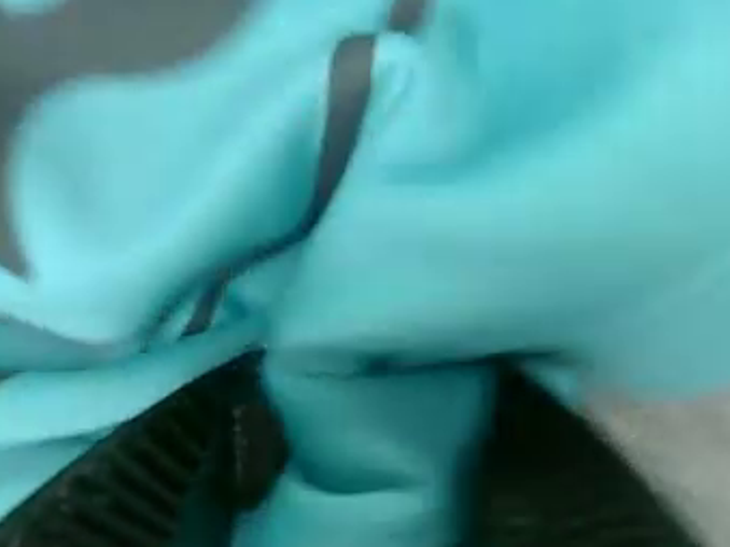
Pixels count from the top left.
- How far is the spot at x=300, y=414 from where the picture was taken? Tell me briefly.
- The spot at x=300, y=414 is at a depth of 0.112 m.
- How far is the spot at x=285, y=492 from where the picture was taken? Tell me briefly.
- The spot at x=285, y=492 is at a depth of 0.115 m.
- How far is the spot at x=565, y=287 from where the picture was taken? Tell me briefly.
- The spot at x=565, y=287 is at a depth of 0.105 m.
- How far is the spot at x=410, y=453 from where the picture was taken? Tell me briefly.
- The spot at x=410, y=453 is at a depth of 0.110 m.
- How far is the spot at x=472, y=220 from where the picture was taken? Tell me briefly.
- The spot at x=472, y=220 is at a depth of 0.102 m.
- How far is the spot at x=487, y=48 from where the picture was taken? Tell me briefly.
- The spot at x=487, y=48 is at a depth of 0.104 m.
